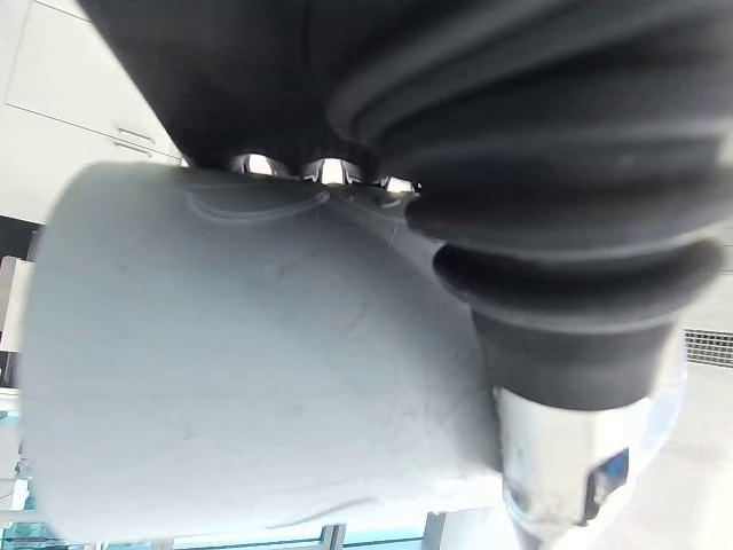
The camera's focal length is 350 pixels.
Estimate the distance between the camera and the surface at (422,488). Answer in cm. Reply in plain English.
That's 8.3 cm.
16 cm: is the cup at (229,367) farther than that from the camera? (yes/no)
No
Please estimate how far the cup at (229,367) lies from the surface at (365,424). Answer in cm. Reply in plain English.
Somewhere around 3.2 cm.
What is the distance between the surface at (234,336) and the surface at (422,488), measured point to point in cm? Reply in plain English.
That's roughly 5.7 cm.
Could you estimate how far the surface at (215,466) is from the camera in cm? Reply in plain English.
The camera is 7.2 cm from the surface at (215,466).
